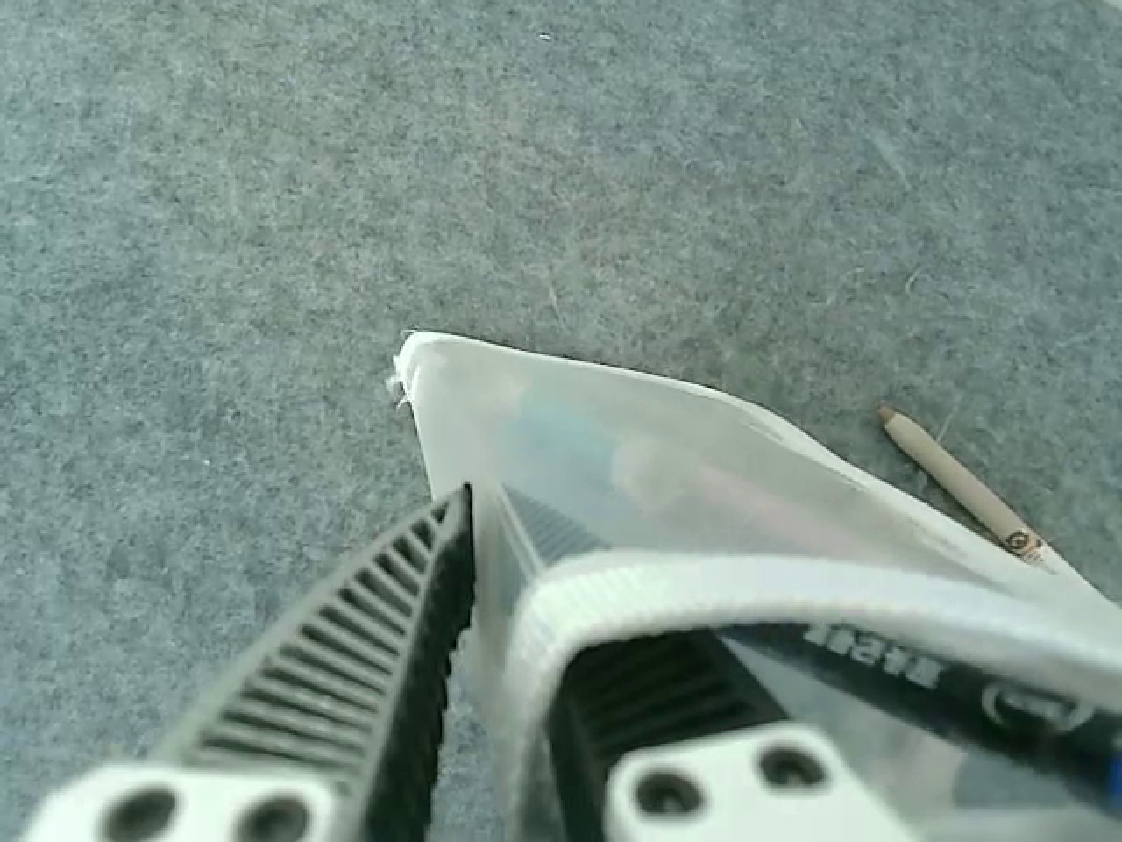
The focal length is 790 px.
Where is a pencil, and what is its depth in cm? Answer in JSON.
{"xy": [956, 478], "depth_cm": 28.7}
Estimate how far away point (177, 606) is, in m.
0.26
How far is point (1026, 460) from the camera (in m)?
0.29
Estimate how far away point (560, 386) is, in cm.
26.6
